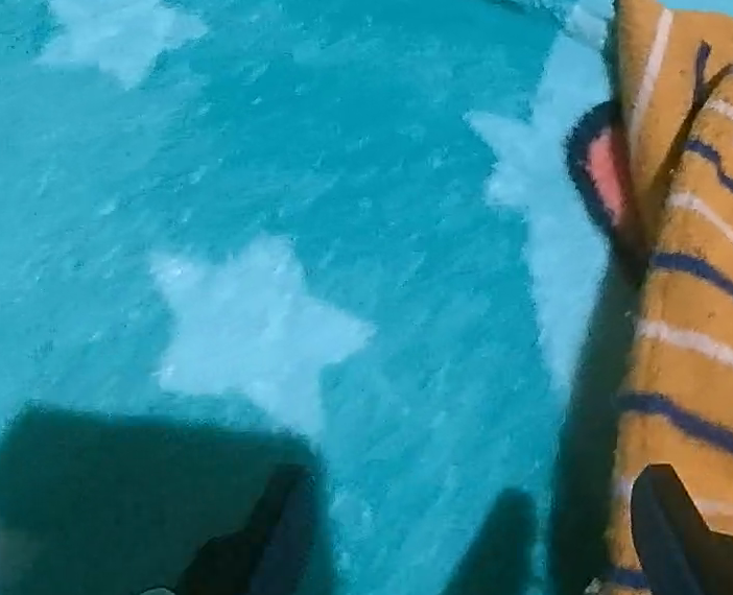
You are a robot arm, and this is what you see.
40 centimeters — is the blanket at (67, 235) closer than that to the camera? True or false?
true
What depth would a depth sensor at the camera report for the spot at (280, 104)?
18.7 centimeters
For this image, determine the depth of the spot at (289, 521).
10.3 centimeters
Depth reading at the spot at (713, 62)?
20.4 centimeters
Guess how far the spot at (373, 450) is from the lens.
15.8 centimeters
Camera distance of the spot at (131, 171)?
17.3 centimeters
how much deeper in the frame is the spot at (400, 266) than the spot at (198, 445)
2.3 centimeters
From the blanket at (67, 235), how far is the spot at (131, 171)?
2.6 centimeters
